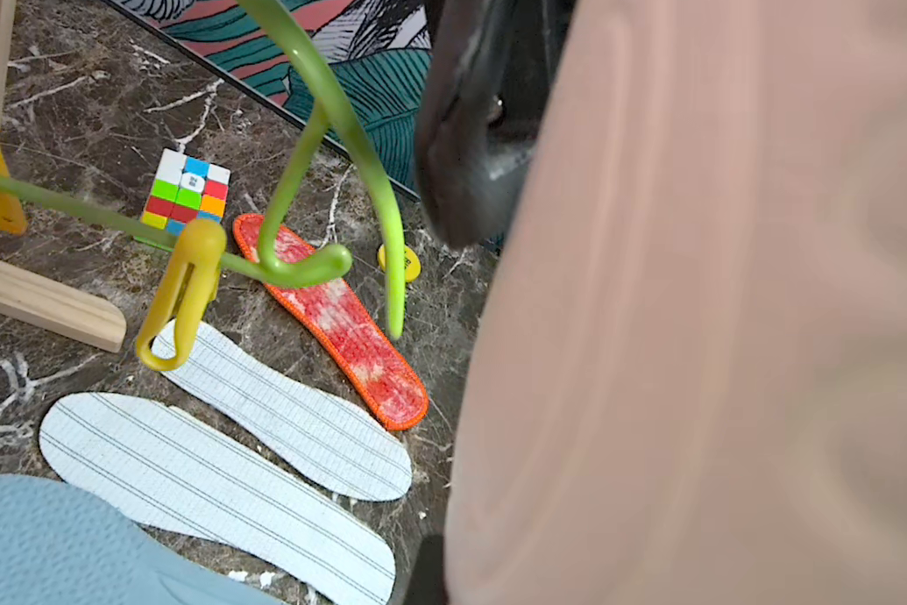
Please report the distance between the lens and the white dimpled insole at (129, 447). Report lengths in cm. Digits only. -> 39.1
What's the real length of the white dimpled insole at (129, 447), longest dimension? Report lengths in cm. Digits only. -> 25.4
